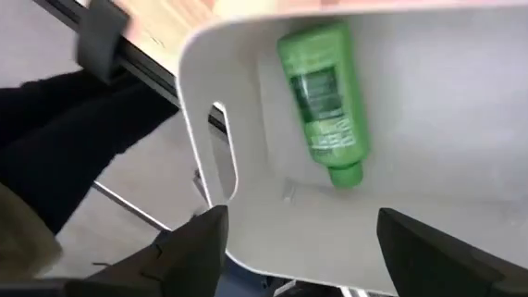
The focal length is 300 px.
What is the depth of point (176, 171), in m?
1.34
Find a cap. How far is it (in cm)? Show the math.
Position in the image: (345, 175)
Opposite edges: (331, 179), (362, 173)
Size in pixels = √((362 − 331)² + (179 − 173)²) = 32 px
True size ≈ 2.0 cm
Distance = focal length × true size / size in pixels = 300 × 2.0 / 32 = 18.8 cm
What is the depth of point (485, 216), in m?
0.19
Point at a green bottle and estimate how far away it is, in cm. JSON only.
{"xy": [316, 49], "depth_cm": 15.4}
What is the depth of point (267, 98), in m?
0.20
